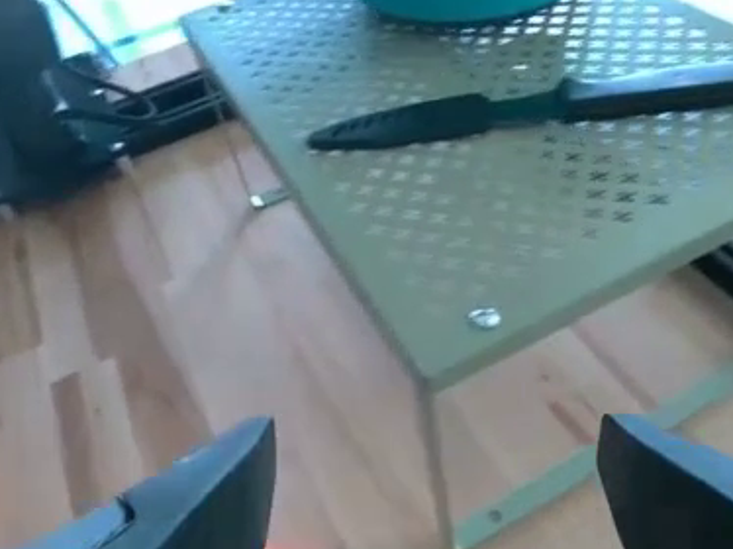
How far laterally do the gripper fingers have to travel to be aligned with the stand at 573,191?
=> Probably 2.4 inches right.
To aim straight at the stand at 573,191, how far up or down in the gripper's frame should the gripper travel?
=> Around 0.7 inches up, I think.
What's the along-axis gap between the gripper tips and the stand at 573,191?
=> Something like 6.1 inches.
